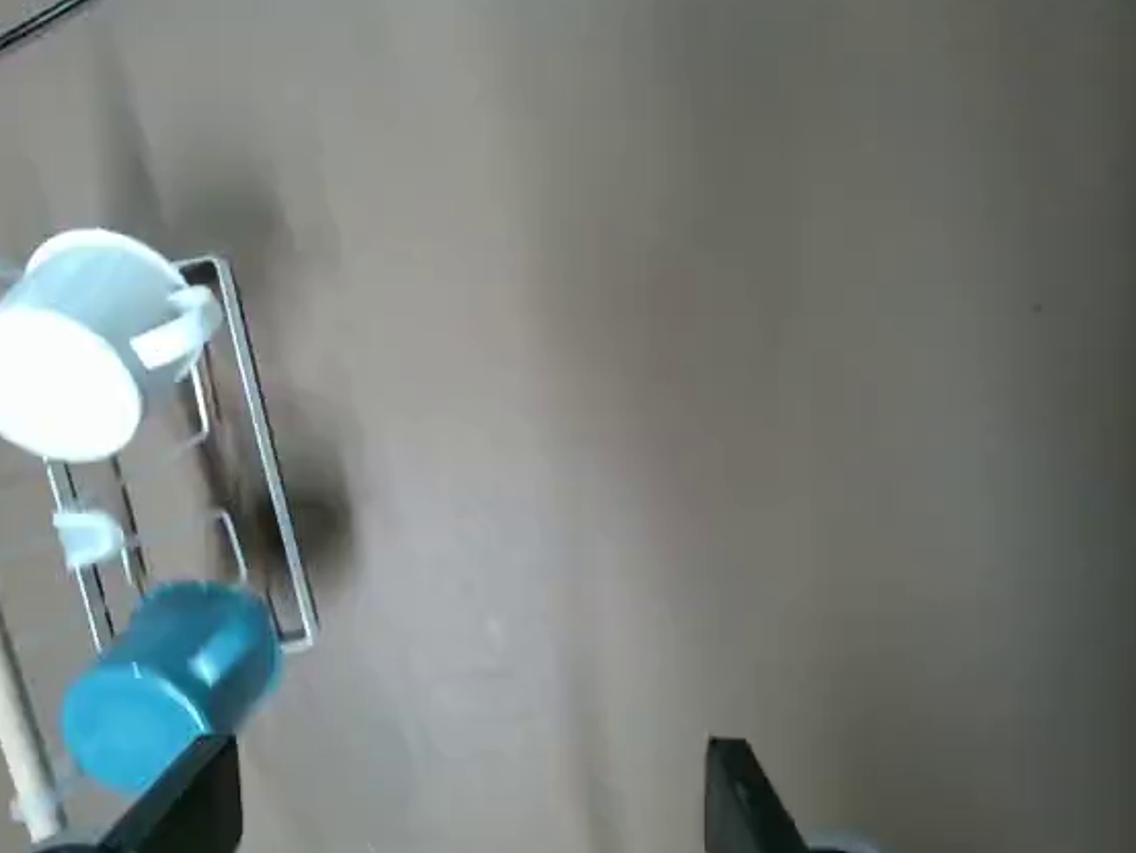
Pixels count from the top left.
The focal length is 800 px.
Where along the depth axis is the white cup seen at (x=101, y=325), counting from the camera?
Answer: 0.296 m
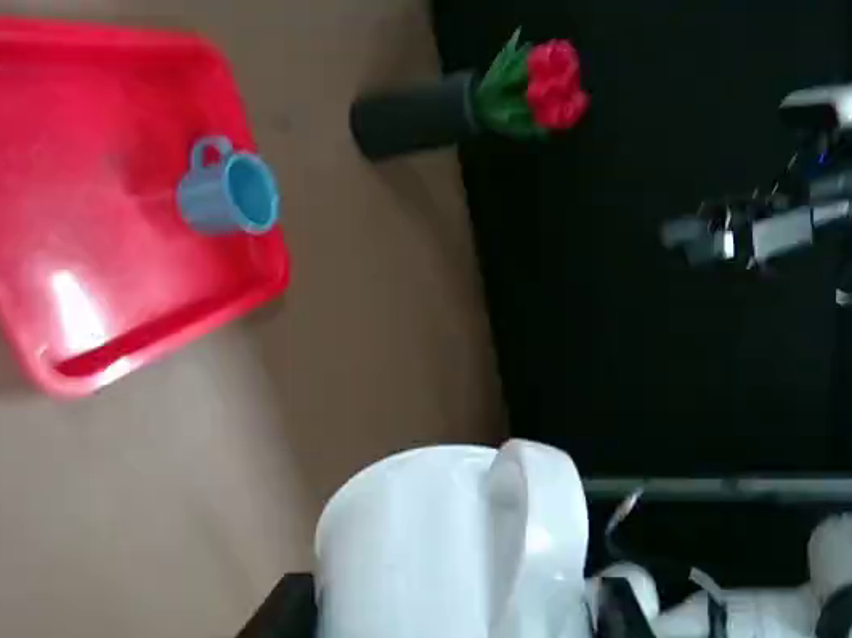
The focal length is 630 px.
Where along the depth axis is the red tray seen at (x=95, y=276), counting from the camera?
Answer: 0.527 m
